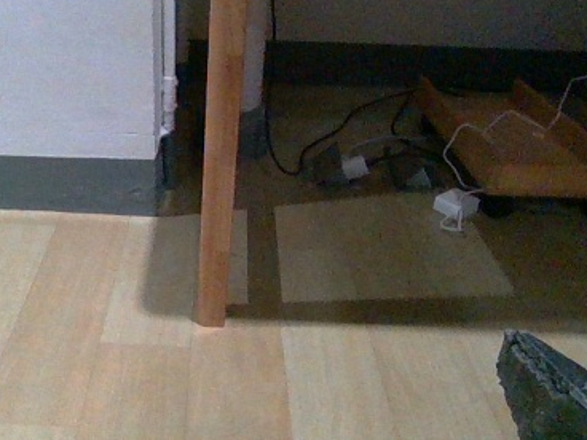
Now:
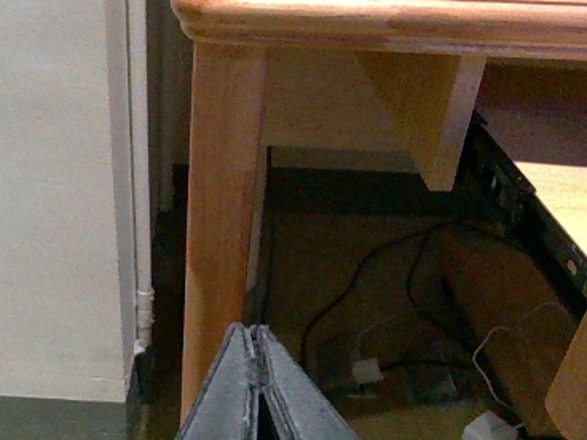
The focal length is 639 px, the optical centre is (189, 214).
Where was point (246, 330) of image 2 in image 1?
on the gripper
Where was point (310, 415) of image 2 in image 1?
on the gripper
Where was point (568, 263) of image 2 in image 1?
moved
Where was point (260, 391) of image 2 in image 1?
on the gripper
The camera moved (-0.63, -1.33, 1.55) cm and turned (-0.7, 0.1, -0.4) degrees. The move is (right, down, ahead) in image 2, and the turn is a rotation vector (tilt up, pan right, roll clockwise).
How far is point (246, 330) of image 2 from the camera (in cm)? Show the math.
Same point in image 1: it moves with the camera, so can't triangulate
Depth by eye: about 9.7 cm
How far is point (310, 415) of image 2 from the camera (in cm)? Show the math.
Same point in image 1: it moves with the camera, so can't triangulate
Depth by eye: about 7.7 cm
